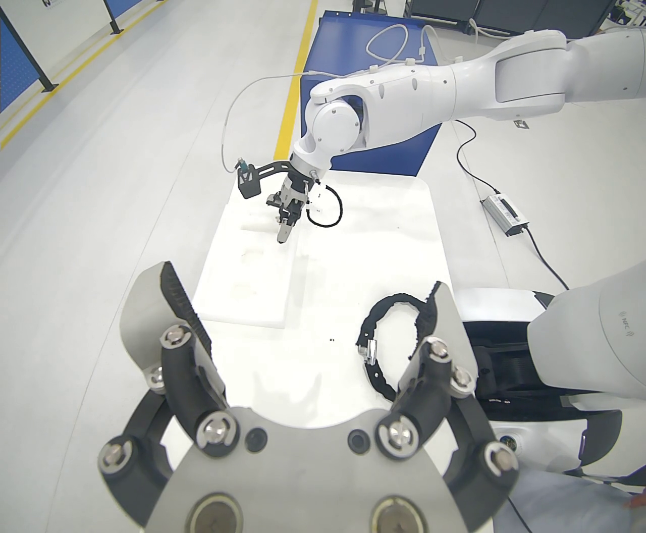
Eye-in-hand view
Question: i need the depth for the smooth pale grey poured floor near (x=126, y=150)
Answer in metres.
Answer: ~1.708 m

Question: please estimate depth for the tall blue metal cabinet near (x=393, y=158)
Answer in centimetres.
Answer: ~76.8 cm

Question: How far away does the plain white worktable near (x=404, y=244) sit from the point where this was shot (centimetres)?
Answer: ~63.8 cm

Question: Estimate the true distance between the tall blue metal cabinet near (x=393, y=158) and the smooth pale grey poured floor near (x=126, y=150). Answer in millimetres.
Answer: ~1946 mm

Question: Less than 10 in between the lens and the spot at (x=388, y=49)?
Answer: No

